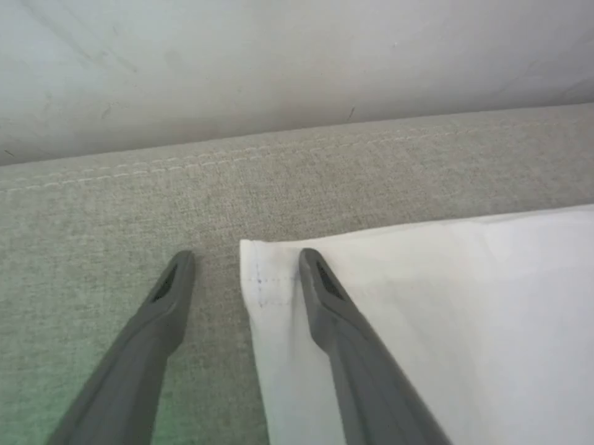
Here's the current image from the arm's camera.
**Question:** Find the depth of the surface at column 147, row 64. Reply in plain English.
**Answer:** Its depth is about 16.1 cm.

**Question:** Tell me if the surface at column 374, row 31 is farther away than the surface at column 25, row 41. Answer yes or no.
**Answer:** Yes.

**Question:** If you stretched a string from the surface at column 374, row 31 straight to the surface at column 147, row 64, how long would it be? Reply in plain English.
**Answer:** approx 13.1 cm

